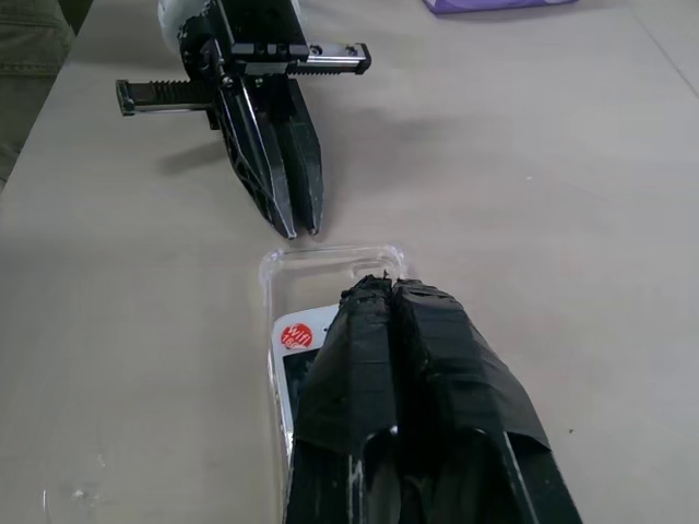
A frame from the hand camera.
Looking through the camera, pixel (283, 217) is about 0.182 meters away.
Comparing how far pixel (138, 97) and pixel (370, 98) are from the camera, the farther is pixel (370, 98).
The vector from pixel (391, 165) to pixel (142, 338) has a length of 0.131 meters.
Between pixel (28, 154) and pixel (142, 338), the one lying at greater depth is pixel (28, 154).
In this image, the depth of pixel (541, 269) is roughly 0.179 meters.
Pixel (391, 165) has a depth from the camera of 0.205 meters.
